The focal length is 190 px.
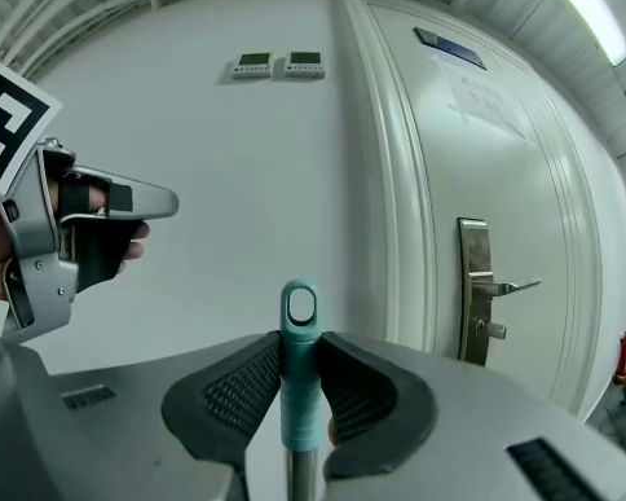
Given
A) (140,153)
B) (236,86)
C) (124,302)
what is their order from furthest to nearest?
(236,86) > (140,153) > (124,302)

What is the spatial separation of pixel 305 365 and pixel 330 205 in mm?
241

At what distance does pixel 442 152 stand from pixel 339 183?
251 mm

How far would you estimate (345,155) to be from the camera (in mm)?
312

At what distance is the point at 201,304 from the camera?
0.859ft

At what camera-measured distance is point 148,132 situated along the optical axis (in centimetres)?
28.7

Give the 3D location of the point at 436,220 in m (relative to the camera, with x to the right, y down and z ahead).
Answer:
(0.222, -0.050, 0.319)

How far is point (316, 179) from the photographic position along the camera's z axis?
0.993ft

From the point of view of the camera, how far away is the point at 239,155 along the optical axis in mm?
297

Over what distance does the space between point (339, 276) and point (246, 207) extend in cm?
17.6

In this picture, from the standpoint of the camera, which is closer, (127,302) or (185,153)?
(127,302)

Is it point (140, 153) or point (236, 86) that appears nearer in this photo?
point (140, 153)

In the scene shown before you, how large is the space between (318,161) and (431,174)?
0.219m

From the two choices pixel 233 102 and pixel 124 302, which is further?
pixel 233 102

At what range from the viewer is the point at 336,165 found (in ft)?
1.013

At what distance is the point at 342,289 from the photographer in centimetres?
28.4

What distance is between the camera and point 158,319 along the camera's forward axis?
0.822 feet

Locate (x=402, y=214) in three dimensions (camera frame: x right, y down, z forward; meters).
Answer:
(0.141, -0.055, 0.290)

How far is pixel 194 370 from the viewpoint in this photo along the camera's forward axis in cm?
5.8

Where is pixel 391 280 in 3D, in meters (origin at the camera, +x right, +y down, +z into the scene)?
(0.107, 0.041, 0.260)

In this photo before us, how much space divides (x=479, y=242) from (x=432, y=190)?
136 mm

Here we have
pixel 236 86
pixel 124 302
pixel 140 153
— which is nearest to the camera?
pixel 124 302

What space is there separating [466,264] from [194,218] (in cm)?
47.6
